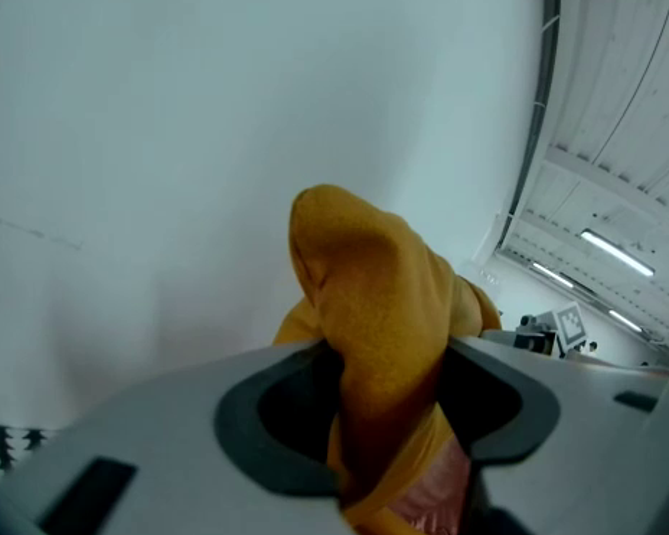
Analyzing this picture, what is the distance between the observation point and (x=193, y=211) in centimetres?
23.2

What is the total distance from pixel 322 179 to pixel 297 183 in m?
0.042

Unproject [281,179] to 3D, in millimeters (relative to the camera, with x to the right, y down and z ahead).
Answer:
(-73, -114, 277)

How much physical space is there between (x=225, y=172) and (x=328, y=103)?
15.7 cm

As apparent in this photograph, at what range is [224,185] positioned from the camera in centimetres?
23.6

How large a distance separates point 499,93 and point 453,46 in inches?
18.93

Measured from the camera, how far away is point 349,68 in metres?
0.224

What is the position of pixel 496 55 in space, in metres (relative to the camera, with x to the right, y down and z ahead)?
(0.489, -0.681, 0.371)

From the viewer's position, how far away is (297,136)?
251 millimetres

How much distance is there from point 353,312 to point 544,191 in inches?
137.90

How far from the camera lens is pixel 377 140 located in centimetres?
33.2

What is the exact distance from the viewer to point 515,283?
4250mm

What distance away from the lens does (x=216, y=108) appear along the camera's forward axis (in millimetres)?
182

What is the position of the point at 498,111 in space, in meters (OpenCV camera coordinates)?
(0.652, -0.638, 0.589)

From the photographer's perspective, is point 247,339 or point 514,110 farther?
point 514,110

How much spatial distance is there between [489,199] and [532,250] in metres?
3.988

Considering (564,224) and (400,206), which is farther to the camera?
(564,224)

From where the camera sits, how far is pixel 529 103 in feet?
2.807

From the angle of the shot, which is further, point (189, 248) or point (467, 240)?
point (467, 240)

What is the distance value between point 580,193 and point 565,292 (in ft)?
11.671

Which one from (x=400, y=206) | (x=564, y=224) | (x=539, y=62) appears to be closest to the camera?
(x=400, y=206)

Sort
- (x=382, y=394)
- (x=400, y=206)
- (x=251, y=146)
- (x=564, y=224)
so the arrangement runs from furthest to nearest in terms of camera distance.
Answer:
(x=564, y=224) > (x=400, y=206) > (x=251, y=146) > (x=382, y=394)

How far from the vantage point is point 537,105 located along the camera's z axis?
93.6 centimetres
